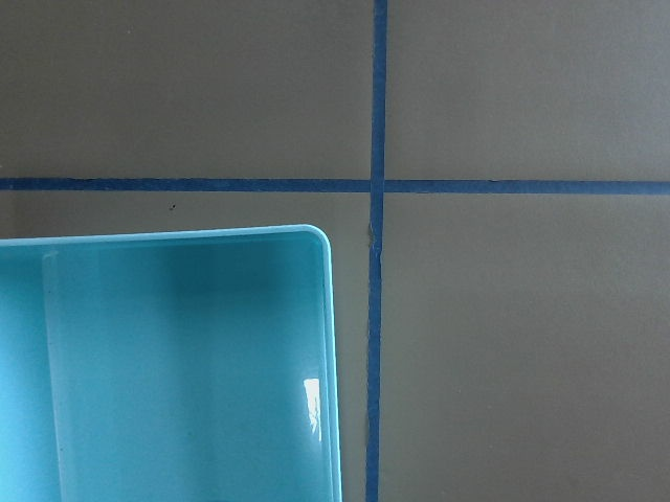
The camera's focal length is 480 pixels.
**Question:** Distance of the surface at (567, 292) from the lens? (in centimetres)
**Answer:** 38.4 centimetres.

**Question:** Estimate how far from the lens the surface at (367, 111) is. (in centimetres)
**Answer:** 37.9 centimetres.

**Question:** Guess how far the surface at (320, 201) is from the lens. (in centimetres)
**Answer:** 38.4 centimetres.

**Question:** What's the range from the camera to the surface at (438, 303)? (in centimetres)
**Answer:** 38.6 centimetres.

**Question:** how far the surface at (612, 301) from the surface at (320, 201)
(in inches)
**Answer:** 9.6 inches.

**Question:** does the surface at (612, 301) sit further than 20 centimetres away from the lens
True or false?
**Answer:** True.

